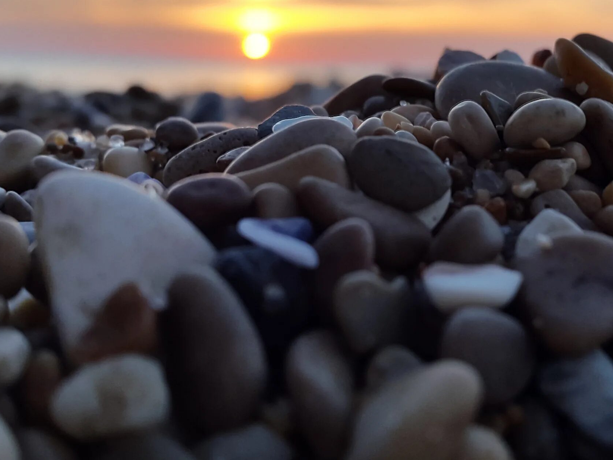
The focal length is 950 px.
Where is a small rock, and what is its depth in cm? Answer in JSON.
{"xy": [582, 289], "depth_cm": 13.7}
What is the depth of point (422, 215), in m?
0.15
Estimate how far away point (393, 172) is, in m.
0.15
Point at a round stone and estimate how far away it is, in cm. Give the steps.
Position in the image: (397, 172)
Endpoints: (348, 154), (449, 188)
Apparent size = √((449 − 348)² + (188 − 154)²) = 107 px
Real size ≈ 1.7 cm
Distance = focal length × real size / apparent size = 950 × 1.7 / 107 = 15.1 cm
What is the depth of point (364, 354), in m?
0.13
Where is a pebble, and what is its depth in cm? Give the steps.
Position in the image: (107, 243)
Endpoints: (39, 250), (202, 234)
Apparent size = √((202 − 39)² + (250 − 234)²) = 164 px
Real size ≈ 2.3 cm
Distance = focal length × real size / apparent size = 950 × 2.3 / 164 = 13.3 cm
